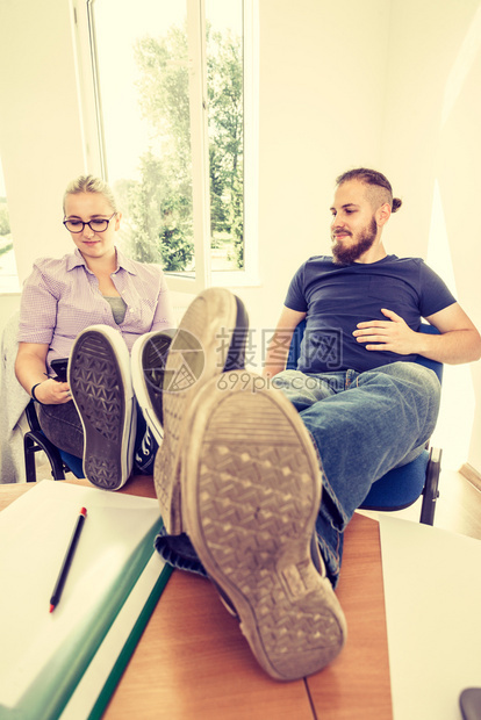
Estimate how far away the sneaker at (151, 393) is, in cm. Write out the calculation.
Opposite edges: (172, 328), (158, 446)
Physical span parallel to the image plane ≈ 24.4 cm
Span in the image = sqrt((172 - 158)^2 + (446 - 328)^2) = 119 px
Focal length ≈ 400 px
Distance from the camera = focal length * physical span / span in the image = 400 * 24.4 / 119 = 82.0 cm
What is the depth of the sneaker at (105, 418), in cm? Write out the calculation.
Opposite edges: (92, 325), (116, 490)
Physical span parallel to the image plane ≈ 35.9 cm
Span in the image = sqrt((116 - 92)^2 + (490 - 325)^2) = 167 px
Distance from the camera = focal length * physical span / span in the image = 400 * 35.9 / 167 = 86.0 cm
